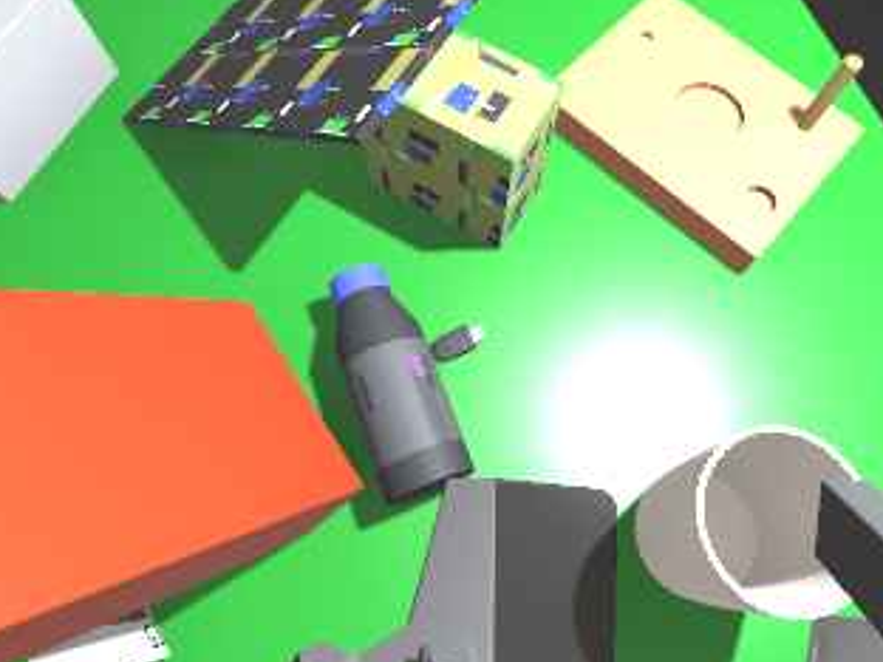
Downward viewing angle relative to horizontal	71°
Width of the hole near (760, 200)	19mm
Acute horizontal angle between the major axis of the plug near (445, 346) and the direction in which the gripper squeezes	28°
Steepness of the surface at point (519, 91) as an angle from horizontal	0°
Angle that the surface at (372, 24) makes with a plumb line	57°
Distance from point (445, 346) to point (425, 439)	69mm
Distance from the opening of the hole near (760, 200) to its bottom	6mm
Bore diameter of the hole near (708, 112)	45mm
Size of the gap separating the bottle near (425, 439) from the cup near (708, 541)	84mm
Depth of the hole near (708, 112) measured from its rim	6mm
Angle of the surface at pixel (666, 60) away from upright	90°
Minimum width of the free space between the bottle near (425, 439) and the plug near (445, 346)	9mm
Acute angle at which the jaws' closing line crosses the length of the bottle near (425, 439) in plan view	68°
